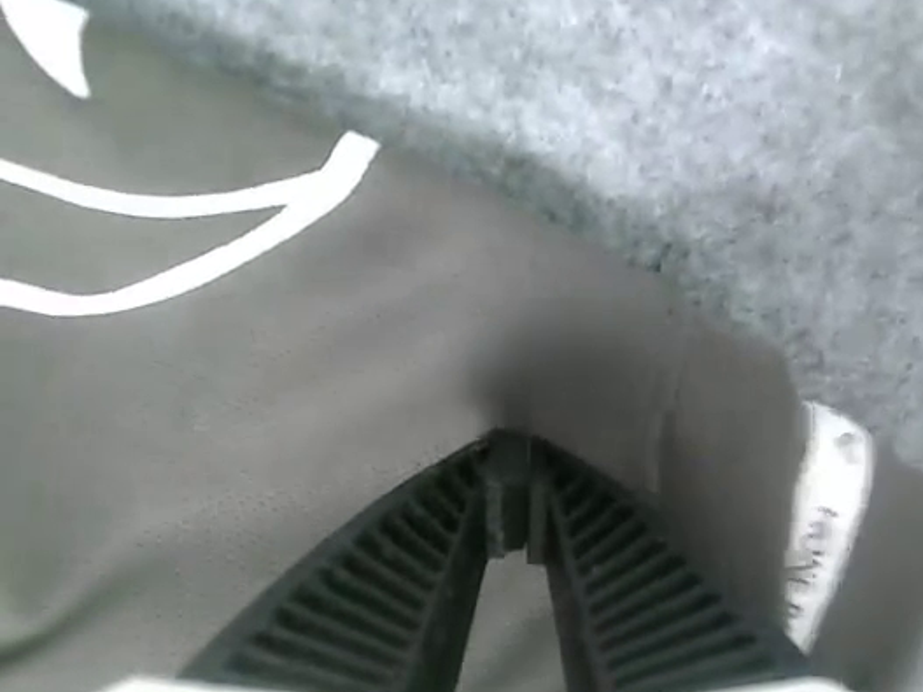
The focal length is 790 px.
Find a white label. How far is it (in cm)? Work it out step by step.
Pixel: (824, 519)
Edges: (790, 524), (856, 531)
Span in pixels = √((856 - 790)² + (531 - 524)²) = 66 px
Actual span ≈ 1.2 cm
Distance = focal length · actual span / span in pixels = 790 · 1.2 / 66 = 14.4 cm
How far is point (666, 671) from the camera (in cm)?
8.2
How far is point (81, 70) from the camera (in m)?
0.115
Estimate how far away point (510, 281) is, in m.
0.126
